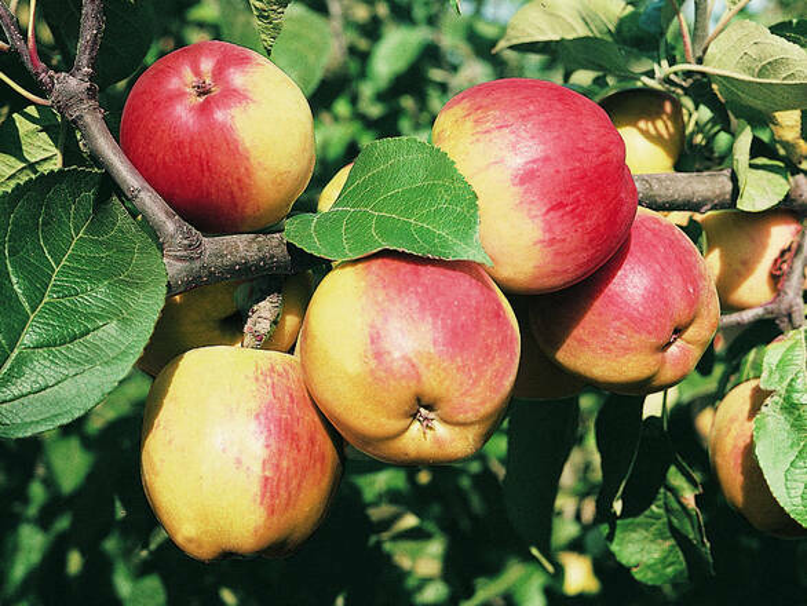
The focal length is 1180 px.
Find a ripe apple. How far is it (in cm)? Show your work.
Location: (409, 357)
Opposite edges: (313, 296), (503, 412)
Size in the image = sqrt((503 - 313)^2 + (412 - 296)^2) = 223 px
True size: about 7.2 cm
Depth = focal length * true size / size in the image = 1180 * 7.2 / 223 = 38.1 cm
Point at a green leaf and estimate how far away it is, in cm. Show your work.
Location: (395, 208)
Opposite edges: (287, 222), (475, 197)
Size in the image = sqrt((475 - 287)^2 + (222 - 197)^2) = 190 px
True size: about 6.2 cm
Depth = focal length * true size / size in the image = 1180 * 6.2 / 190 = 38.5 cm
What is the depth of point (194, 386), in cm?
39.5
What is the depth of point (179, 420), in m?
0.390
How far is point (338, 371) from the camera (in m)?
0.377
